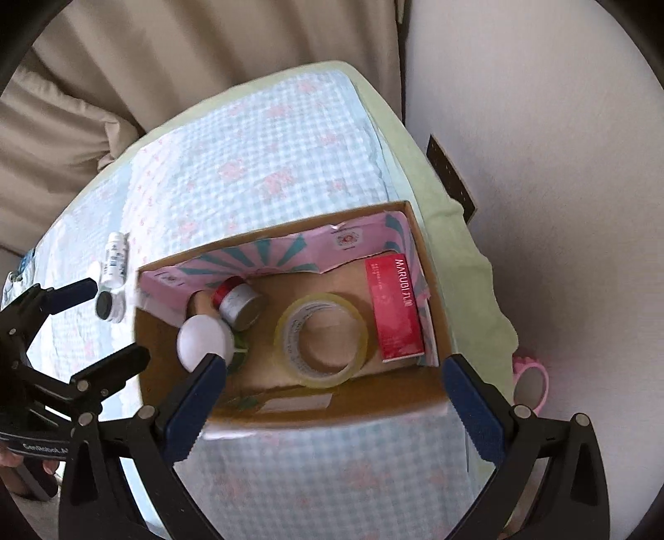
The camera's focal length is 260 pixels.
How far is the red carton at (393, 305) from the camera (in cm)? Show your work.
Physical span ≈ 10.2 cm
Edges: (384, 255), (404, 358)
Apparent span = √((404 - 384)² + (358 - 255)²) = 105 px
Depth = focal length × physical span / apparent span = 260 × 10.2 / 105 = 25.3 cm
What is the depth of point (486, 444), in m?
0.060
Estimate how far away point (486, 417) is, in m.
0.064
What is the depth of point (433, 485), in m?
0.208
